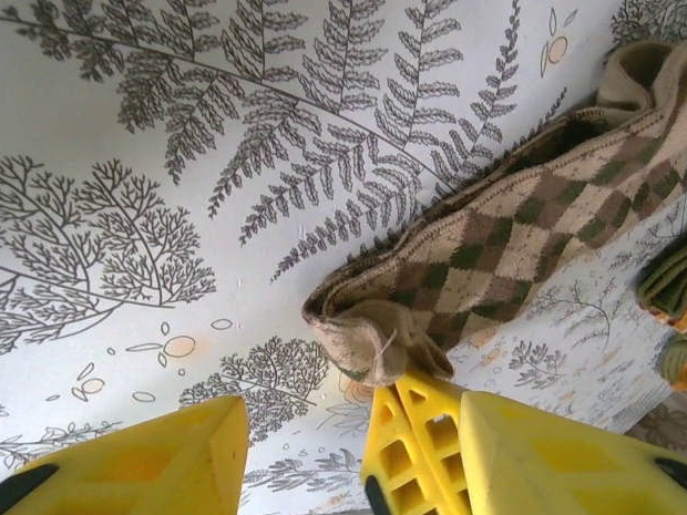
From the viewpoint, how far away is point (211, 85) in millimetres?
91

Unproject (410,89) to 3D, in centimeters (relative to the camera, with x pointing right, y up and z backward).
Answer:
(1.8, 4.4, -11.3)

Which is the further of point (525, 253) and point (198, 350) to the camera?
point (525, 253)

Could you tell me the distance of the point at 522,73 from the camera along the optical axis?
0.418 ft

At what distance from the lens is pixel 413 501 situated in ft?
0.477

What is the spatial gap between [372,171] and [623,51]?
9.3cm

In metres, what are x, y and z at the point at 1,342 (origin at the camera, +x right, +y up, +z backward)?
(-0.082, -0.021, -0.103)

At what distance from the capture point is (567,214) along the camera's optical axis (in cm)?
15.8

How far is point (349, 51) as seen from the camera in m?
0.100

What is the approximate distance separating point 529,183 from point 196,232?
0.338 feet

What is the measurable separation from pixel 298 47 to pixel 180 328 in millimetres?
83

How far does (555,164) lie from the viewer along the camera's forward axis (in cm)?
13.6

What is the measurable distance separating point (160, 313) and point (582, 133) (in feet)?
0.488

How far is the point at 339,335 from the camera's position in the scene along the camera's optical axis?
135mm

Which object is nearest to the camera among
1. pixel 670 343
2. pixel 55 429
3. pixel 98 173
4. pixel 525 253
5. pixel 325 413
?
pixel 98 173

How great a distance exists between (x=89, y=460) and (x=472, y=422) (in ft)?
0.218

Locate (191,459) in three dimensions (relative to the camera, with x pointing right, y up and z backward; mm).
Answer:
(-23, -31, -66)

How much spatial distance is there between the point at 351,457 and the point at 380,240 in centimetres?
14.8

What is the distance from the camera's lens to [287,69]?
0.314 feet

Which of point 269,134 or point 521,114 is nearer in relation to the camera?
point 269,134

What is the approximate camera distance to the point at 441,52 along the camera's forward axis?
11.1 cm

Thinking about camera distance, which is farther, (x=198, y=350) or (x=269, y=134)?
(x=198, y=350)

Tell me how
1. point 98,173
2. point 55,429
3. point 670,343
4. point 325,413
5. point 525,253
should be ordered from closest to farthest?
point 98,173
point 55,429
point 525,253
point 325,413
point 670,343
